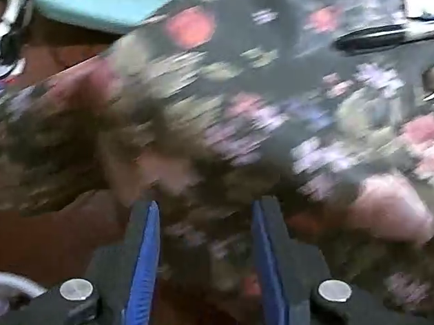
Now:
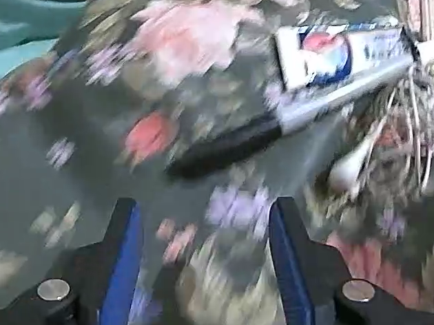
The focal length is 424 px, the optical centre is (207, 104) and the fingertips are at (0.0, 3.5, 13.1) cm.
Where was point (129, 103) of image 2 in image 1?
out of view
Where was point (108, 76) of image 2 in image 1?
out of view
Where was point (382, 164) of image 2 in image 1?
out of view
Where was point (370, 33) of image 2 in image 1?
out of view
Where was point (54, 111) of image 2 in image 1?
out of view
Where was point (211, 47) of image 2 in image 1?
out of view
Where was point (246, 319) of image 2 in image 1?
[381, 142]
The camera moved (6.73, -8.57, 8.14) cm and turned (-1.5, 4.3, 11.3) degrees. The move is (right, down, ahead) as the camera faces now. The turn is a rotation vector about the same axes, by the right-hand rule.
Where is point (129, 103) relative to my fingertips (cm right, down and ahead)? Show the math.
Match in image 1: out of view, so can't triangulate
Estimated depth ~ 17.9 cm
Right of the camera = (x - centre x) * depth / focal length = (129 - 207) * 17.9 / 424 = -3.3 cm
Down from the camera = (y - centre y) * depth / focal length = (103 - 104) * 17.9 / 424 = 0.0 cm
Offset = (right, down, depth) - fingertips = (-3.3, 0.0, 17.9) - (0.0, 3.5, 13.1) = (-3.3, -3.5, 4.8) cm
Would closing now pinch that exact spot? no
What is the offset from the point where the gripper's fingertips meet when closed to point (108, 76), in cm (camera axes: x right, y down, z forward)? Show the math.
Match in image 1: out of view, so can't triangulate
Estimated depth ~ 17.9 cm
Right of the camera = (x - centre x) * depth / focal length = (108 - 207) * 17.9 / 424 = -4.2 cm
Down from the camera = (y - centre y) * depth / focal length = (76 - 104) * 17.9 / 424 = -1.2 cm
Offset = (right, down, depth) - fingertips = (-4.2, -1.2, 17.9) - (0.0, 3.5, 13.1) = (-4.2, -4.7, 4.8) cm
Would closing now pinch that exact spot? no
